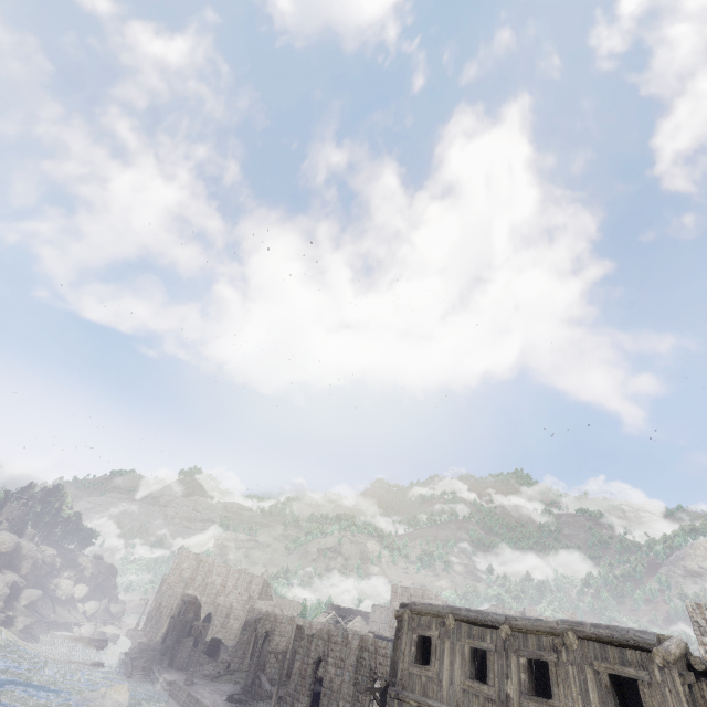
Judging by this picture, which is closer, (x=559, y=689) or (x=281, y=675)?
(x=559, y=689)

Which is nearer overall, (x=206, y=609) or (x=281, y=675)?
(x=281, y=675)

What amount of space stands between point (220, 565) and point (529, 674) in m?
68.2

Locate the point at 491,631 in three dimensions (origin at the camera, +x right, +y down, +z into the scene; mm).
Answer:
(4985, 10070, 12812)

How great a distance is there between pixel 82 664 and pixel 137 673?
906cm

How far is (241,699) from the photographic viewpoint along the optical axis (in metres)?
33.1

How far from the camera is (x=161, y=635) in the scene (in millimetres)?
51969

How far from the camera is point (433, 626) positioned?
46.8 feet

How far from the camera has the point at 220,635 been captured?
200 feet

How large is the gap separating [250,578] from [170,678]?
40.6 meters

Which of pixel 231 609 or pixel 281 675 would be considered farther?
pixel 231 609

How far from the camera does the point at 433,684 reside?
13.1 m

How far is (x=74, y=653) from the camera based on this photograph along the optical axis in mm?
46250

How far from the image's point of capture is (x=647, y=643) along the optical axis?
987 cm

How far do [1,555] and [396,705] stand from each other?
108302 millimetres

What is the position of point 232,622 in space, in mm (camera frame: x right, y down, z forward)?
(-21483, 47773, 62781)

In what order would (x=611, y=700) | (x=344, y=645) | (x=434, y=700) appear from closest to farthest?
(x=611, y=700), (x=434, y=700), (x=344, y=645)

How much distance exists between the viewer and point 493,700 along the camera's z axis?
11.7 meters

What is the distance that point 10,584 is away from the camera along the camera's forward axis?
76188 mm

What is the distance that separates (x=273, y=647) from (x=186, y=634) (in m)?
11.7

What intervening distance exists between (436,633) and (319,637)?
76.5ft

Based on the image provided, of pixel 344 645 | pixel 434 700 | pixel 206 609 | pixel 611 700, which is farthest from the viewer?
pixel 206 609

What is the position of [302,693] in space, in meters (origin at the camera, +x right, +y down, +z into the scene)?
(-4.32, 28.59, 29.75)
